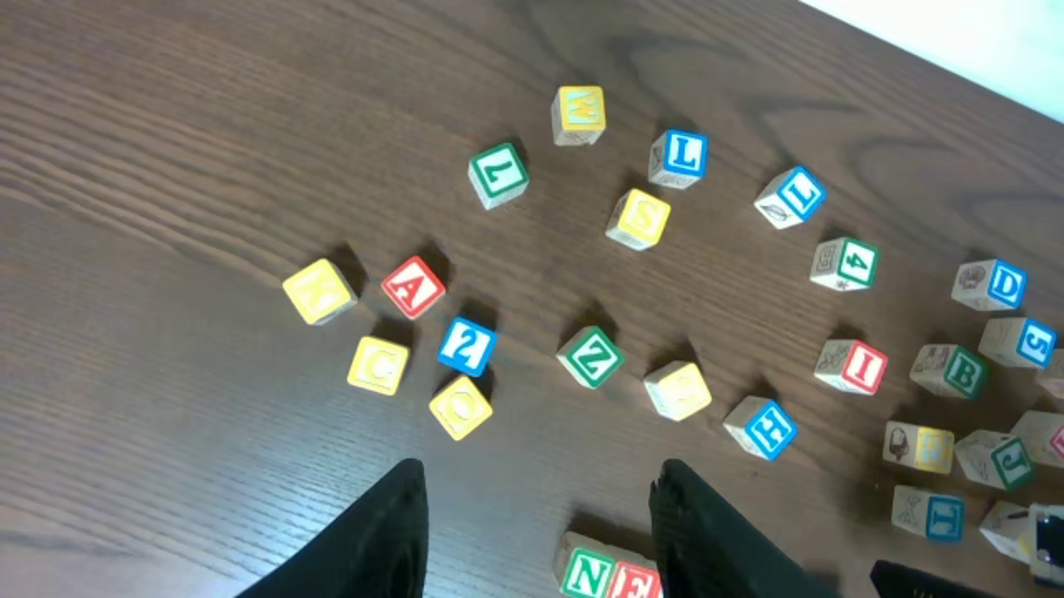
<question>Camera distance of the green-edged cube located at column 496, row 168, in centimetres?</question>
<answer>35.0 centimetres.</answer>
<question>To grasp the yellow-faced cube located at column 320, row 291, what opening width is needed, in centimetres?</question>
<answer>3.1 centimetres.</answer>
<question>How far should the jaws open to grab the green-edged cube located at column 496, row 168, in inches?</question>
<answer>1.4 inches.</answer>
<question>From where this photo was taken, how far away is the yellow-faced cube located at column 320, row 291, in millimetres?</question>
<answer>326 millimetres.</answer>
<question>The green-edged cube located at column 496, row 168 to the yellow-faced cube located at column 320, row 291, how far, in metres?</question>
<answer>0.134 metres.</answer>
